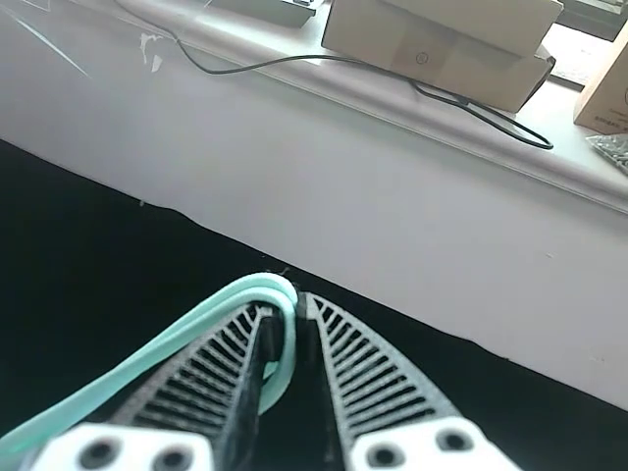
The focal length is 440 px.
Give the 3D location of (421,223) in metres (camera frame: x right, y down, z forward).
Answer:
(0.102, -0.013, 0.464)

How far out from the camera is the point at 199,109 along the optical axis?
47.5 centimetres

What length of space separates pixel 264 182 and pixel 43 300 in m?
0.266

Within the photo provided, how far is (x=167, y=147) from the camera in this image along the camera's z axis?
0.528 metres

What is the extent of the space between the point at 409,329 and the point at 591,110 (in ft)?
0.991

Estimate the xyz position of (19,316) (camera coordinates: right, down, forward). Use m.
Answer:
(-0.312, 0.083, 0.453)

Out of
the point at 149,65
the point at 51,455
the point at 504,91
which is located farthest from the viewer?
the point at 149,65

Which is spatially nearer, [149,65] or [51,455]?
[51,455]

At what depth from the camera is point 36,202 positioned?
56.9 cm

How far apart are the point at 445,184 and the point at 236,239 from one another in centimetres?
28.5

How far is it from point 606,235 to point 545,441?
23.4 centimetres

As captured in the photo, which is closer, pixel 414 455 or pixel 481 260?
pixel 414 455

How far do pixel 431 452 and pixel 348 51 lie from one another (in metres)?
0.357

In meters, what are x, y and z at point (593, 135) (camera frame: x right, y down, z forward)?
(0.247, -0.092, 0.409)

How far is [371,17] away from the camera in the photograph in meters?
0.355

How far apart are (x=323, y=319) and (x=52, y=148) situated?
62.5 cm

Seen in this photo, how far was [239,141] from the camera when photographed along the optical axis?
482 mm

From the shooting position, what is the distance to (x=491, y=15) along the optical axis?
13.11 inches

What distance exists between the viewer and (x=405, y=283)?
523 mm

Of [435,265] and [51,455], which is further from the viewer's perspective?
[435,265]

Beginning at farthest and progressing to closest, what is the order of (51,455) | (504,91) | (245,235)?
(245,235)
(504,91)
(51,455)

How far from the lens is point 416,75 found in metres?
0.374

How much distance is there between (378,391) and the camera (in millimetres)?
94
